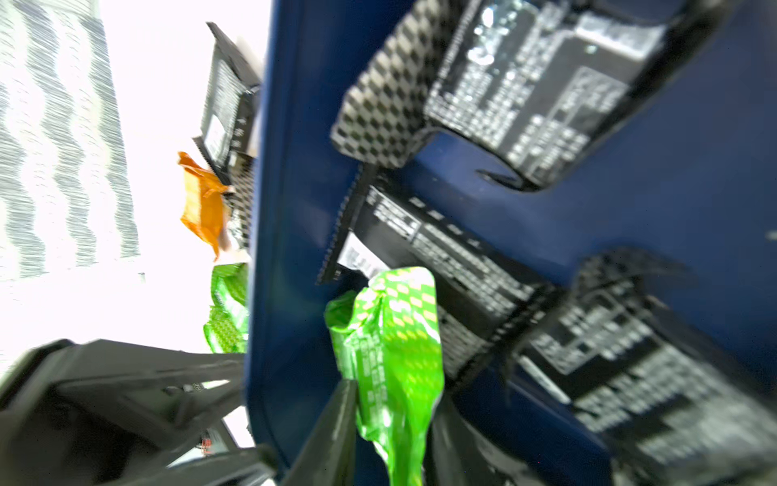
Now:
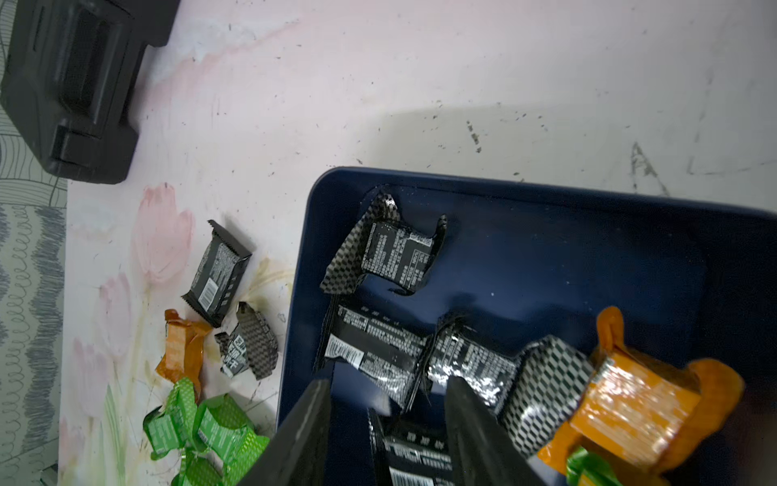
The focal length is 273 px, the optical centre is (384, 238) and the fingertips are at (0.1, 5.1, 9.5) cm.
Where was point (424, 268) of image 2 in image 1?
[598, 126]
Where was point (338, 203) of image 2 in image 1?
out of view
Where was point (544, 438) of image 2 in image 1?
out of view
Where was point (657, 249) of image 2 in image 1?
out of view
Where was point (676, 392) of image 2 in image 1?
out of view
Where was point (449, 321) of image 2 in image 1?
[619, 277]
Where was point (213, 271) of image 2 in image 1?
[216, 105]
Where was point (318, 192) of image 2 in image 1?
out of view
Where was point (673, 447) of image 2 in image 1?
out of view
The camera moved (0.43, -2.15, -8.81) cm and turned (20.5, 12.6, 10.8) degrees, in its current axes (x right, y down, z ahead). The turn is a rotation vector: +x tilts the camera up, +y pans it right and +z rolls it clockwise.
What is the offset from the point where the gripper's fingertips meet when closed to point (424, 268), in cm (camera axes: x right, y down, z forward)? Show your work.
Match in image 1: (598, 126)
Lens distortion: small
Corrected for the turn = (598, 126) rotated by (-20.5, -12.6, -10.8) degrees = (490, 211)
Parallax in x = 490 - 424 = 66 px
Pixels from centre = 490 - 384 = 106 px
Depth = (focal length * move right - pixels from centre * move ahead) / parallax = (273 * 0.43 - 106 * (-8.81)) / 66 = (117.39 - (-933.86)) / 66 = 1051.25 / 66 = 15.9 cm
Right of the camera ≈ 2.4 cm
Down from the camera ≈ 1.6 cm
Offset = (right, down, depth) - fingertips = (2.4, 1.6, 15.9) - (0.1, 5.1, 9.5) = (2.3, -3.5, 6.4) cm
If I closed now, would that point be between the fingertips? no
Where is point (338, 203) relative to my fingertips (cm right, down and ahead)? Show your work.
Match in image 1: out of view, so can't triangulate
Estimated depth ≈ 16.7 cm
Right of the camera = (x - centre x) * depth / focal length = (338 - 384) * 16.7 / 273 = -2.8 cm
Down from the camera = (y - centre y) * depth / focal length = (203 - 238) * 16.7 / 273 = -2.1 cm
Offset = (right, down, depth) - fingertips = (-2.8, -2.1, 16.7) - (0.1, 5.1, 9.5) = (-2.9, -7.2, 7.2) cm
If I closed now, would that point be between the fingertips? no
